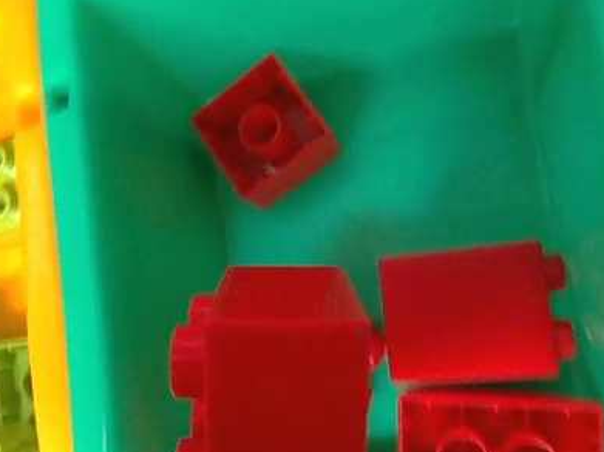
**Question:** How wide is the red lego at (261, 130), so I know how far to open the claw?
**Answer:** 32 millimeters

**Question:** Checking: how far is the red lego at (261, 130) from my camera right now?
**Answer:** 179 millimeters

